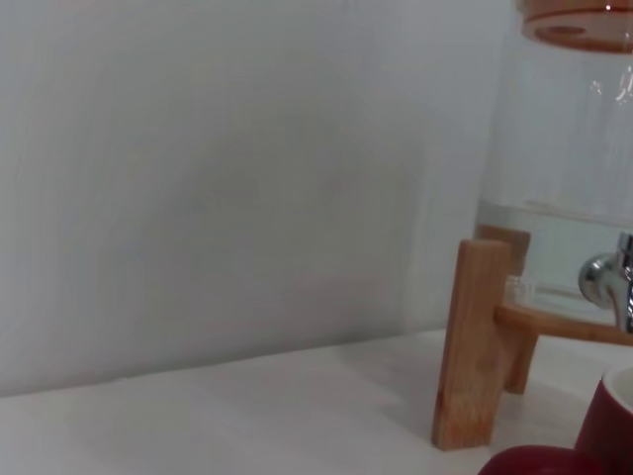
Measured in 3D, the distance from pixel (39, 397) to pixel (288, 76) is 30 centimetres.
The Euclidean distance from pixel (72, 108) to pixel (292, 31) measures 18 centimetres.
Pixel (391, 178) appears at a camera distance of 58 centimetres.
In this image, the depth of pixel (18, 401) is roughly 40 centimetres.
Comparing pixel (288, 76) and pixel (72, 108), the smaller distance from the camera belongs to pixel (72, 108).
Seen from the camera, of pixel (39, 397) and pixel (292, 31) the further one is pixel (292, 31).
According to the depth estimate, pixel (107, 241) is 44 centimetres from the camera.
